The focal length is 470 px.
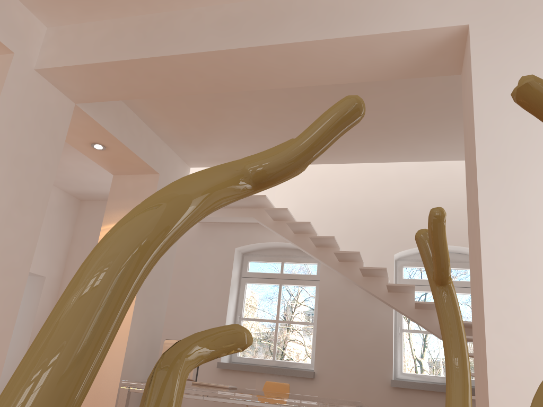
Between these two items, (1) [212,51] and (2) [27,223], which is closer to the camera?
(1) [212,51]

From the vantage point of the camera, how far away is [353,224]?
664cm

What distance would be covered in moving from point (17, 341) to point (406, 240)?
590 cm

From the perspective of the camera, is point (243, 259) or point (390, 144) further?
point (243, 259)

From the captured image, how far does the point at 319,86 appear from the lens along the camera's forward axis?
420 cm

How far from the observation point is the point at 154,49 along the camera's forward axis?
340cm

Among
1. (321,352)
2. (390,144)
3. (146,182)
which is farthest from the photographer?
(321,352)

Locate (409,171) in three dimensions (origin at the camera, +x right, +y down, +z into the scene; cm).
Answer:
(196, -45, 669)

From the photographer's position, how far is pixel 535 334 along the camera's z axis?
6.96 feet

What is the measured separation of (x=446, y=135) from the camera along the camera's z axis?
481 cm

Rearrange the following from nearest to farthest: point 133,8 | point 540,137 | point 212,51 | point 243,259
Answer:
point 540,137 → point 212,51 → point 133,8 → point 243,259

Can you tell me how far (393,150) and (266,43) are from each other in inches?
100

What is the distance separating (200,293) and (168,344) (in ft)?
6.67

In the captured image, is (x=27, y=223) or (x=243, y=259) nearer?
(x=27, y=223)

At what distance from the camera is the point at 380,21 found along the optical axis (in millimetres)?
2944

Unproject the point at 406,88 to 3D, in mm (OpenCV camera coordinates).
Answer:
(1181, -1005, 4099)

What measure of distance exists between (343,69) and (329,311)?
387 centimetres

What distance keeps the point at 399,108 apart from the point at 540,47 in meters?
1.84

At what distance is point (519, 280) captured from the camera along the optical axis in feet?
7.28

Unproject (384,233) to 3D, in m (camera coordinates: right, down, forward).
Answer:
(1.56, 0.42, 6.48)

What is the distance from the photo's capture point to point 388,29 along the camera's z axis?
291 cm

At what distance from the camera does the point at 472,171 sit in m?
2.64

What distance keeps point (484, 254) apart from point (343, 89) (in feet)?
7.66
